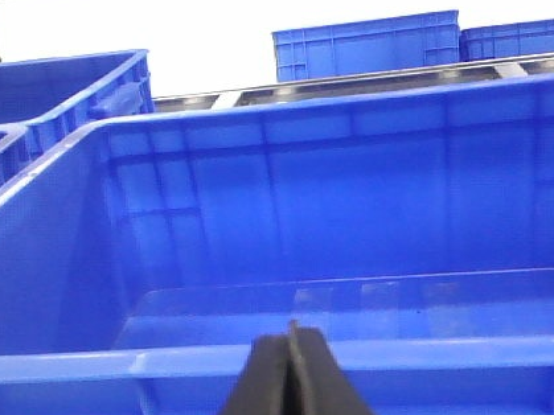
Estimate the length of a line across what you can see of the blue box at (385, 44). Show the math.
Real size ≈ 41.4 cm
Edges: (276, 57), (458, 36)
Size in pixels = √((458 − 276)² + (57 − 36)²) = 183 px
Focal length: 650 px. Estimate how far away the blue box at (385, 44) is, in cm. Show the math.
Distance = focal length × real size ÷ size in pixels = 650 × 41.4 ÷ 183 = 147.0 cm
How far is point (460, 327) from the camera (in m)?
0.48
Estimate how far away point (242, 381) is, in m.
0.09
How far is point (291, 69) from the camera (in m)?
1.52
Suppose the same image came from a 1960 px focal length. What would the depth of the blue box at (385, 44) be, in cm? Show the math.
Distance = focal length × real size ÷ size in pixels = 1960 × 41.4 ÷ 183 = 443.4 cm
